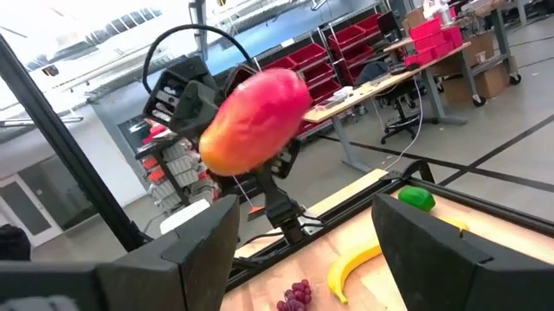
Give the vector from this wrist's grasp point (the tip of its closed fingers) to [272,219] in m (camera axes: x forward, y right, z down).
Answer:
(0.650, -0.027, 0.151)

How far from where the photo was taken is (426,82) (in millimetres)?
3139

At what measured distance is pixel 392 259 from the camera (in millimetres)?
91

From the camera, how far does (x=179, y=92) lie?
31.2 centimetres

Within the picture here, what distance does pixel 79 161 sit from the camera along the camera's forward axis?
61.3 cm

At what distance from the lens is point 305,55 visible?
4518 mm

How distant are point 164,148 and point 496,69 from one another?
3.689m

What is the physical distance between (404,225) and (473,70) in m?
3.815

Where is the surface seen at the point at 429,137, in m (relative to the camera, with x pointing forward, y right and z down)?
(2.985, 1.627, -0.211)

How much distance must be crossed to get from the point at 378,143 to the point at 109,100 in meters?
4.324

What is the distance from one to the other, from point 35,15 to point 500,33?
508.4cm

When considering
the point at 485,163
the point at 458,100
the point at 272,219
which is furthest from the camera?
the point at 458,100

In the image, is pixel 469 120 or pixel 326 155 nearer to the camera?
pixel 469 120

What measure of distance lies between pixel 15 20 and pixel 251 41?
9.744 ft

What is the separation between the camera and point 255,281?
733mm

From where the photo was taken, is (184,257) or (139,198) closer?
(184,257)

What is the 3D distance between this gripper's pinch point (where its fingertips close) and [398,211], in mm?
35

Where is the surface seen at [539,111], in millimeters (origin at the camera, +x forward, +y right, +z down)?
(2484, 2347, -418)

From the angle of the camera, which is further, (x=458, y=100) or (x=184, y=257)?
(x=458, y=100)

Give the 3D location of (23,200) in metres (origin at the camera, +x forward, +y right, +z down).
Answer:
(4.570, -4.201, 0.718)

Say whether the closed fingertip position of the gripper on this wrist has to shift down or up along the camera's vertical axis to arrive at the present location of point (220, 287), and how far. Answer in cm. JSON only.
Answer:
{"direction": "down", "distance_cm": 2.0}

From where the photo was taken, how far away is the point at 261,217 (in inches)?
120.74

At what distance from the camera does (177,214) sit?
240.3 cm

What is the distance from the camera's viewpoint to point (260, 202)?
343.9 cm

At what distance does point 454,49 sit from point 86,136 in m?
5.372

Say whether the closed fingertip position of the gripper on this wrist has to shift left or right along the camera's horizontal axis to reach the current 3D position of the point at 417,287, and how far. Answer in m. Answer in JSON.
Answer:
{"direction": "right", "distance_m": 0.028}

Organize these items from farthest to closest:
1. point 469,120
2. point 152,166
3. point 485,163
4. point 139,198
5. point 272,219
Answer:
point 139,198 > point 469,120 > point 152,166 > point 485,163 > point 272,219
